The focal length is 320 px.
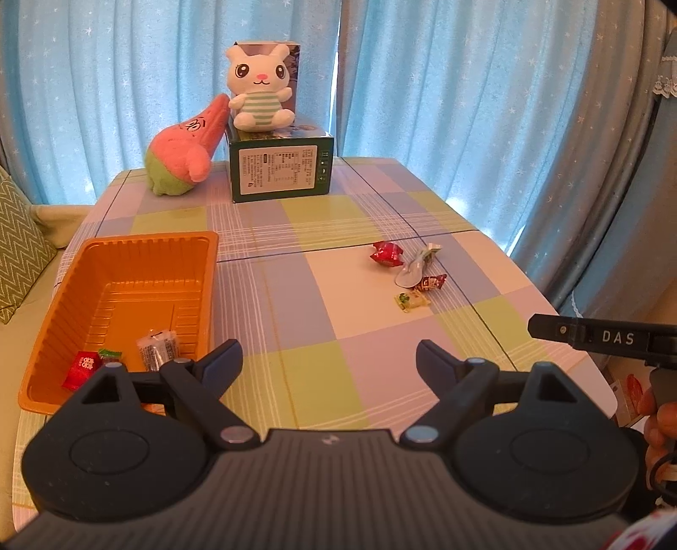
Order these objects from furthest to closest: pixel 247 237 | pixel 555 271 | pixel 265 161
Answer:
pixel 555 271
pixel 265 161
pixel 247 237

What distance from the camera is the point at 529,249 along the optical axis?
1.228m

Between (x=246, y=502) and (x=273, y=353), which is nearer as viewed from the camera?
(x=246, y=502)

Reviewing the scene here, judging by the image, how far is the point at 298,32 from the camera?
65.4 cm

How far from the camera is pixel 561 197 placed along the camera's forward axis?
104.4 cm

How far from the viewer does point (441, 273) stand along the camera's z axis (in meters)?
0.504

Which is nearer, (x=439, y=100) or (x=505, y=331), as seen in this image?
(x=505, y=331)

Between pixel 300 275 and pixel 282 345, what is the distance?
0.127 metres

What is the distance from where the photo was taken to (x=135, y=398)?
0.066 meters

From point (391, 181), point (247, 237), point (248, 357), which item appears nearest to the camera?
point (248, 357)

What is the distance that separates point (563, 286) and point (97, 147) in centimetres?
202.9

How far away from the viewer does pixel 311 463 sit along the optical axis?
0.170 ft

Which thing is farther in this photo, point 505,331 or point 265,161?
point 265,161

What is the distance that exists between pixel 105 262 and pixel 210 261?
0.181 metres

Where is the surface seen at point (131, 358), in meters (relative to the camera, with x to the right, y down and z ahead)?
(-0.237, 0.108, 0.311)

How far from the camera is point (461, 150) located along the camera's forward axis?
0.915 m

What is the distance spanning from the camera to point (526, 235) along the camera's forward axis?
46.25 inches

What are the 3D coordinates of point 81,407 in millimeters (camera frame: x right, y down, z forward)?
(-64, 36, 56)

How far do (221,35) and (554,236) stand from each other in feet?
4.790

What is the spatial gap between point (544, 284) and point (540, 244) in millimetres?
203

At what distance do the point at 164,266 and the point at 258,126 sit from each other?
0.314 meters

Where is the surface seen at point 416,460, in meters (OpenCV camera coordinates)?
(0.017, 0.037, 0.052)

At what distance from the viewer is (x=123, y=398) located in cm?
6.5
